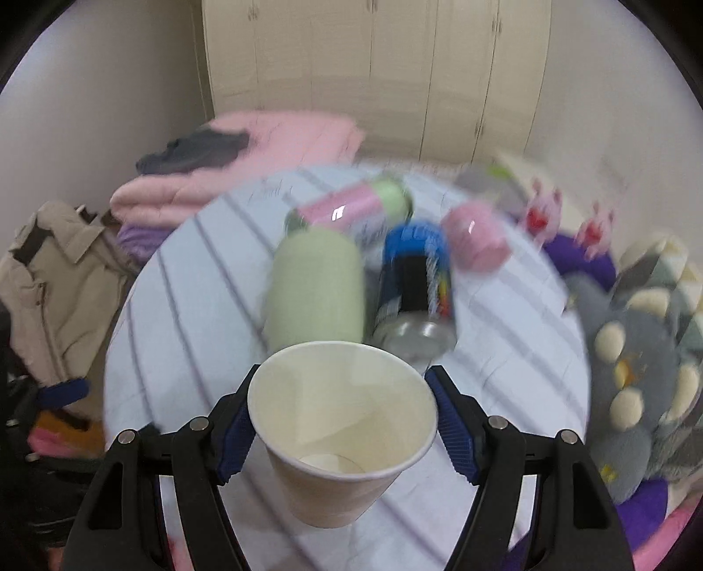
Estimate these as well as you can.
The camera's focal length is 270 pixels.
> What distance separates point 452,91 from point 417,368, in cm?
190.0 cm
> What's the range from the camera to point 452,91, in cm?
128.0 cm
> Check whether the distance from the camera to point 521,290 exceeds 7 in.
Yes
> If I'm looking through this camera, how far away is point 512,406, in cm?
18.4 cm
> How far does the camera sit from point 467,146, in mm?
1582 mm
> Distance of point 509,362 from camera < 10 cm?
No
